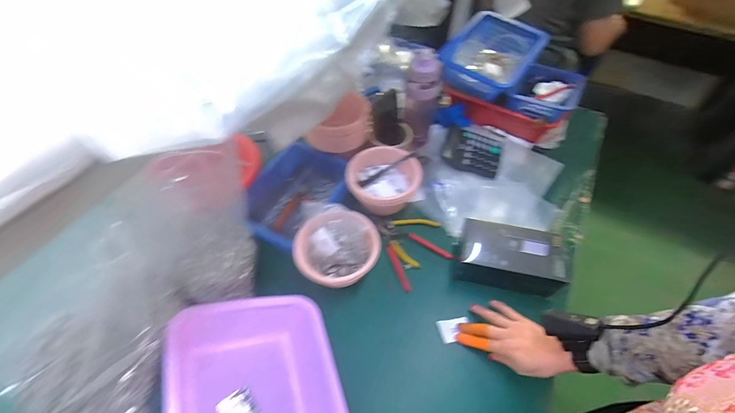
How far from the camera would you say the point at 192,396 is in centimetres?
47.3

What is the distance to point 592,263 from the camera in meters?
1.796

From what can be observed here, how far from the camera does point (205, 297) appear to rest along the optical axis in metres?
0.601

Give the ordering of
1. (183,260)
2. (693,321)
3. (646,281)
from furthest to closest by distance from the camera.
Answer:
(646,281) > (183,260) > (693,321)

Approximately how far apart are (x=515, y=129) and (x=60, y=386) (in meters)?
1.085

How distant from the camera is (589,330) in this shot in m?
0.431

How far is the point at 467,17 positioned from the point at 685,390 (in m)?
1.112

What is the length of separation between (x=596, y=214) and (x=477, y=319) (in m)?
1.643

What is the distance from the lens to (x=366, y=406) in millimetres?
584

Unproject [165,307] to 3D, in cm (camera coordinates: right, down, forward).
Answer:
(-34.2, 17.1, 56.2)

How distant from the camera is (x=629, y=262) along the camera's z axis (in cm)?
175.0

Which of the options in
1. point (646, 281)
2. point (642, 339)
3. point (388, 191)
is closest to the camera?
point (642, 339)

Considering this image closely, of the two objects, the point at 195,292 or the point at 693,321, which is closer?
the point at 693,321

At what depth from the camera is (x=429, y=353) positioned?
600 millimetres

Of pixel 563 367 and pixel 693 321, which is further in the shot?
pixel 563 367

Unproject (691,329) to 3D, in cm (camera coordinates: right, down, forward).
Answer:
(36.0, 13.7, 37.0)

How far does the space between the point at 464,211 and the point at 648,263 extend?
1.602m

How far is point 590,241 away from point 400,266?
1561 millimetres

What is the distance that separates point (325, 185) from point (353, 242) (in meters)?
0.227

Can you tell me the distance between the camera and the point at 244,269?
61.0 centimetres

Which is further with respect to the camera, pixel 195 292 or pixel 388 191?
pixel 388 191

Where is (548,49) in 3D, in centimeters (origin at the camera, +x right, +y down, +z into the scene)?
(65.6, -56.9, 120.5)

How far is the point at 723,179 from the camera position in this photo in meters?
1.814
